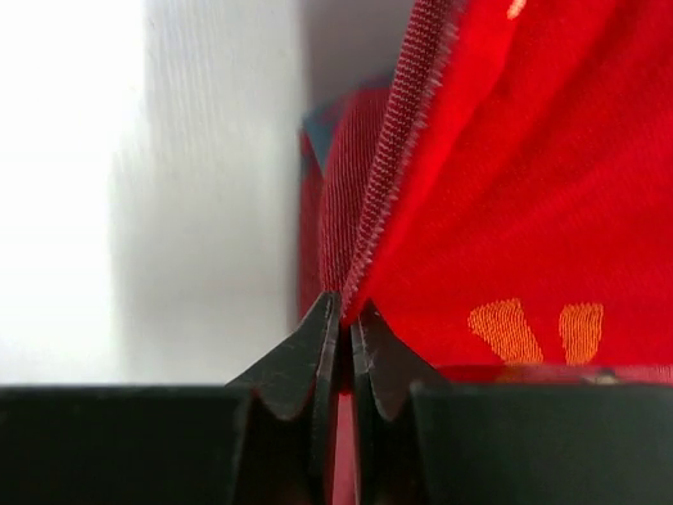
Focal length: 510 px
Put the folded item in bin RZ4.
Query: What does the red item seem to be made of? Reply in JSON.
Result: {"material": "fabric"}
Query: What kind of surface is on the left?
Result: A plain white surface
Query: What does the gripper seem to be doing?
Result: It seems to be gripping or handling a piece of fabric by its edge.
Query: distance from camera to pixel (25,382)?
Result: 0.230 m
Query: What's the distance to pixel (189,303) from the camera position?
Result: 0.264 m
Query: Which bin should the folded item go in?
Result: Bin RZ4
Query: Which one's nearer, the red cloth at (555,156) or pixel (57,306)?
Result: the red cloth at (555,156)
